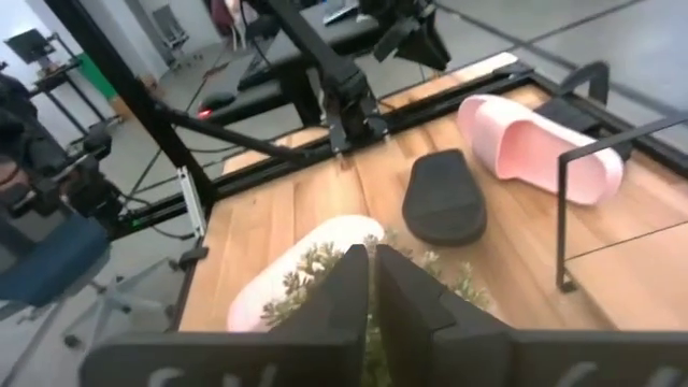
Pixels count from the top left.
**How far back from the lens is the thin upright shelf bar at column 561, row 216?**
316 mm from the camera.

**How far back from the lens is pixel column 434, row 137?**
685 mm from the camera.

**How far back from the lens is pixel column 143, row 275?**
2031 mm from the camera.

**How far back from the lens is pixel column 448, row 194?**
444 mm from the camera.

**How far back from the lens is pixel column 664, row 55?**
2006 mm from the camera.

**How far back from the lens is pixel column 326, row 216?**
619 mm from the camera.

